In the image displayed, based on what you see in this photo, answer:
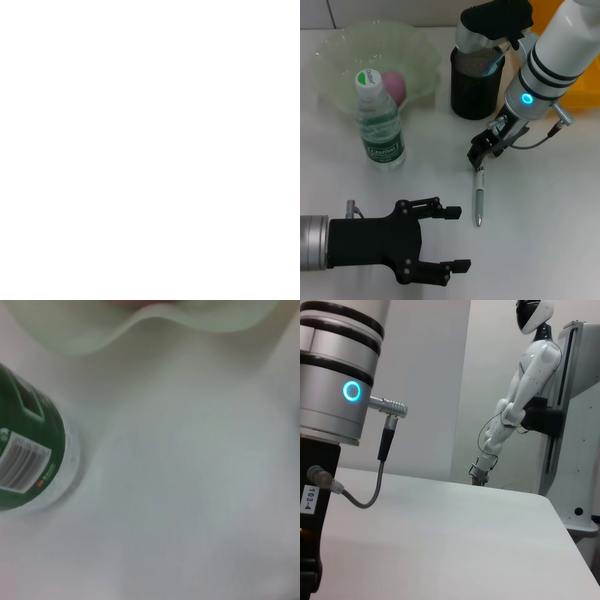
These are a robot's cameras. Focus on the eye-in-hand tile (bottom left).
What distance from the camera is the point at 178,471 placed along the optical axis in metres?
0.215

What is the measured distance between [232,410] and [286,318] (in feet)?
0.176

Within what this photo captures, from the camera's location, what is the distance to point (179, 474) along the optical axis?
0.702 feet

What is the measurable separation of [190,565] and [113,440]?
0.071 m

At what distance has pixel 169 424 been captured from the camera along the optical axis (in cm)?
22.0

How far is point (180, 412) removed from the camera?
0.221 m

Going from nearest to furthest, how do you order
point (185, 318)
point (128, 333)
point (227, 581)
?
point (185, 318) < point (227, 581) < point (128, 333)

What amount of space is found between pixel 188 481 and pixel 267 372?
0.215 feet

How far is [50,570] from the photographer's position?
21.8 cm

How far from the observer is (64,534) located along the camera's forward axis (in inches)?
8.66

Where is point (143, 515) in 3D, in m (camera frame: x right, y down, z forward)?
(-0.003, 0.032, 0.214)

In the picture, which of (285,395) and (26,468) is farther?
(285,395)

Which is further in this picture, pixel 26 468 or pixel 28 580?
pixel 28 580

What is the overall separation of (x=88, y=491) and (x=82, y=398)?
0.048 metres

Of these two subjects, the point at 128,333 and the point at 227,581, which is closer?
the point at 227,581

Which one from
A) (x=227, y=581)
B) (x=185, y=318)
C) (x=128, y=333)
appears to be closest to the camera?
(x=185, y=318)

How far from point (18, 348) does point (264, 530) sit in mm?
160

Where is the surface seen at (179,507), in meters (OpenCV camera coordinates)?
(0.014, 0.027, 0.211)

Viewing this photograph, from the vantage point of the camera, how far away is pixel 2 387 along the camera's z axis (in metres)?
0.154

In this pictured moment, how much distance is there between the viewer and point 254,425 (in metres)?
0.211

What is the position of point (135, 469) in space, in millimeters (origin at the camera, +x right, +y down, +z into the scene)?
(-7, 10, 219)

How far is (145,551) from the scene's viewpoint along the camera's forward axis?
210 millimetres
